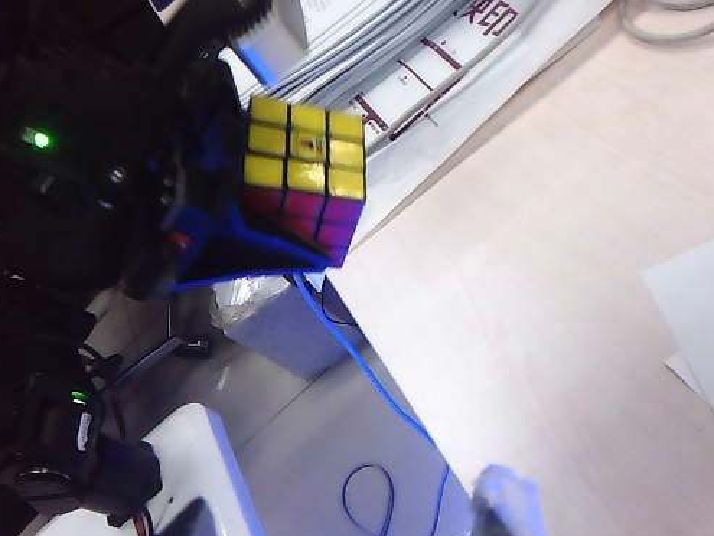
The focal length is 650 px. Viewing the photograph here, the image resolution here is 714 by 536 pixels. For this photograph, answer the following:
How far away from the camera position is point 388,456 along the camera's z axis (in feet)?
4.419

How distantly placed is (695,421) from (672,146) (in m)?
0.208

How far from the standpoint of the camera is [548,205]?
51.1 cm

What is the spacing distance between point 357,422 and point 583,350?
41.14 inches

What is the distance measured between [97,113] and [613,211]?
1.184ft

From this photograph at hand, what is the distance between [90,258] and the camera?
59.53 inches

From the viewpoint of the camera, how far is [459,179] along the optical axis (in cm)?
57.8

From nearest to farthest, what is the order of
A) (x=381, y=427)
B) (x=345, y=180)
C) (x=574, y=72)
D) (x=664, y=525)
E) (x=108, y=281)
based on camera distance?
(x=345, y=180)
(x=664, y=525)
(x=574, y=72)
(x=381, y=427)
(x=108, y=281)

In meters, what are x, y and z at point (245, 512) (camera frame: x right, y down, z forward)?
(-0.088, 0.196, 0.541)

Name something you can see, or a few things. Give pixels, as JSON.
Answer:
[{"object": "loose blue cable", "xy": [387, 486]}]

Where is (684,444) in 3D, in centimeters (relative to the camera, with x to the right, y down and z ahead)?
(19.1, 10.3, 37.5)

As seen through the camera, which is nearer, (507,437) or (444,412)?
(507,437)

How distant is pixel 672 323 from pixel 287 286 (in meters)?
0.956

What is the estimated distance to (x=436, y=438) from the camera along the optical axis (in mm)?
468

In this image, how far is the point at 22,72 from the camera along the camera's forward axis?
0.843ft

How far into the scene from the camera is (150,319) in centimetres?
200.7

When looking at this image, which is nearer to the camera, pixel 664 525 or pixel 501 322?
pixel 664 525

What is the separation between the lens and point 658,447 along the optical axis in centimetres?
38.3
